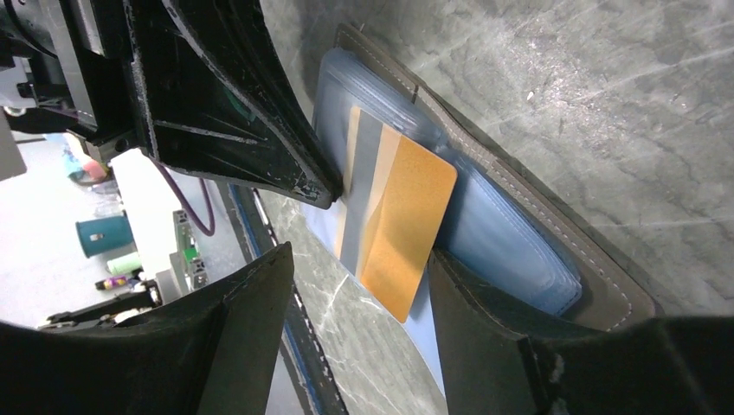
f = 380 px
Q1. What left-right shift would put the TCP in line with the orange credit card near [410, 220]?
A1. 20 millimeters right

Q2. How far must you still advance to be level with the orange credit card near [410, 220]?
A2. 7 millimeters

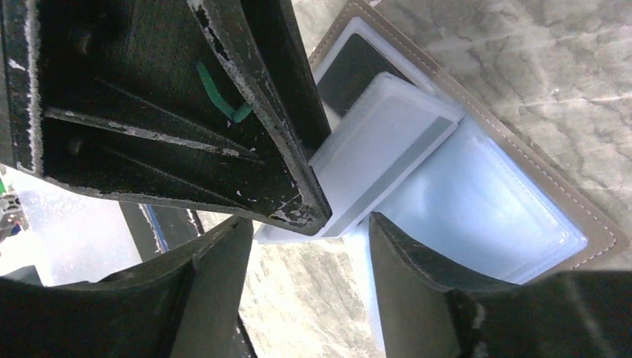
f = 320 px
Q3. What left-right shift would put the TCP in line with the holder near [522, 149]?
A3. 91 millimeters right

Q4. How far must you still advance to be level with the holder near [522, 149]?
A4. 16 millimeters

